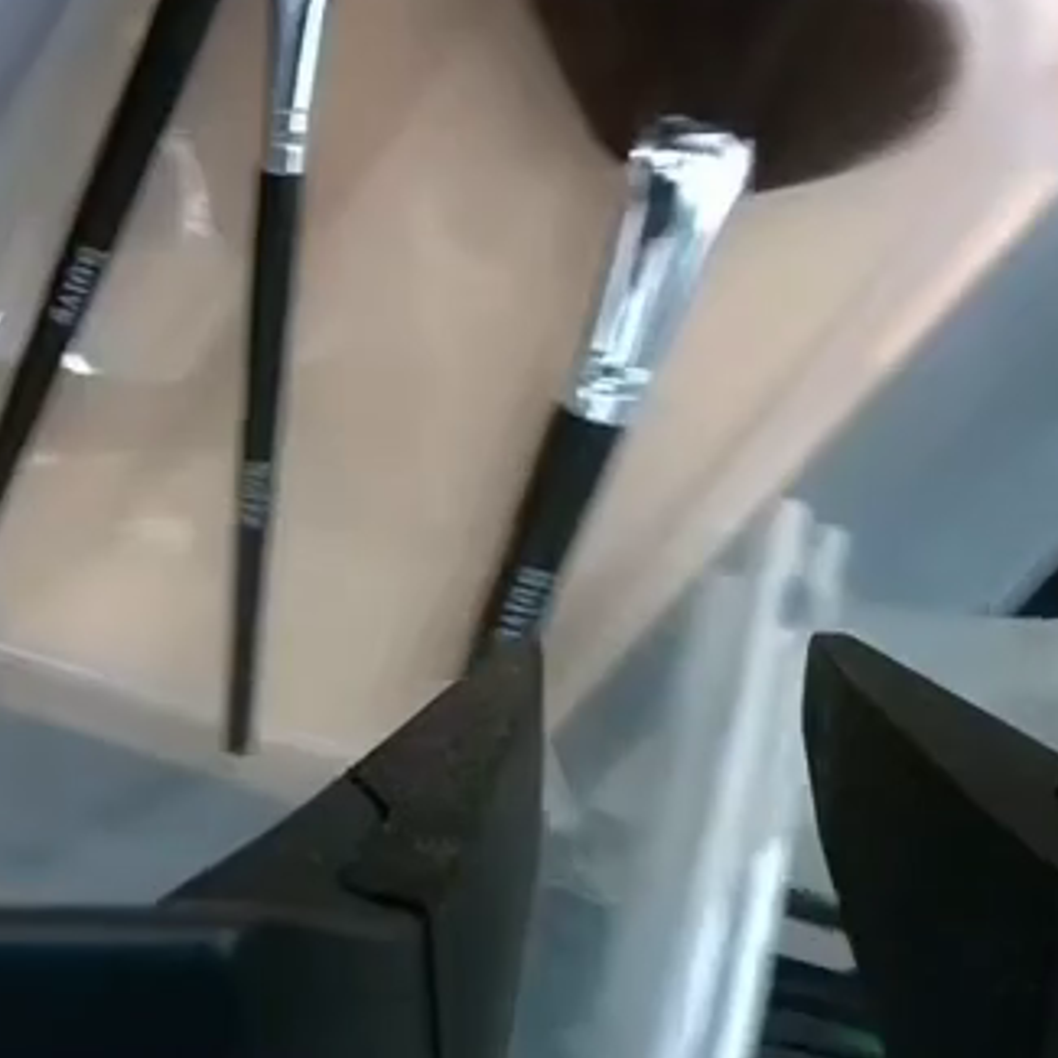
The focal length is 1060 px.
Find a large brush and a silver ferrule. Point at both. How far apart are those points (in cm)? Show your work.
Large brush: pixel (750, 24), depth ≈ 13.3 cm
Silver ferrule: pixel (691, 161), depth ≈ 14.1 cm
Difference in the image plane ≈ 1.6 cm
Depth difference = 14.1 - 13.3 = 0.8 cm
Distance = √(difference in the image plane² + depth difference²) = √(1.6² + 0.8²) = 1.8 cm
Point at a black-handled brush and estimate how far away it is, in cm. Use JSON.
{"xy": [105, 196], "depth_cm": 13.7}
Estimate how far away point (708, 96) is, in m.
0.138
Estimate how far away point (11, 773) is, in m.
0.179
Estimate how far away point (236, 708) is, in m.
0.192
